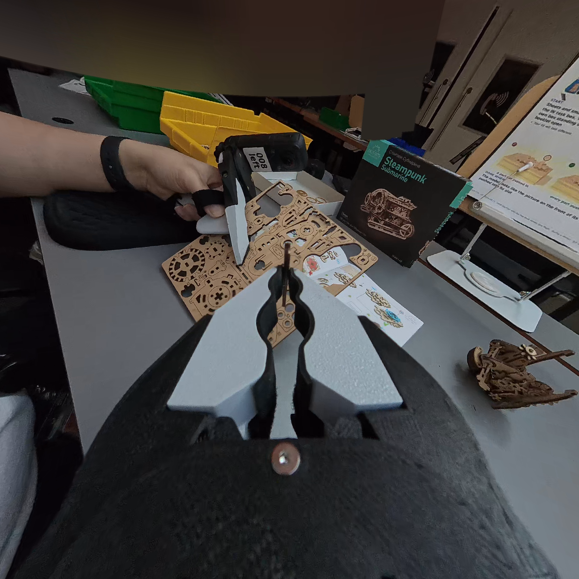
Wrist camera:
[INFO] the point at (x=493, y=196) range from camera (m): 0.43
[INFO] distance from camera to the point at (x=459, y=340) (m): 0.36
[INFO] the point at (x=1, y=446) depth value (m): 0.18
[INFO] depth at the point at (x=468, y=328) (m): 0.39
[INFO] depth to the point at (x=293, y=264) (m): 0.26
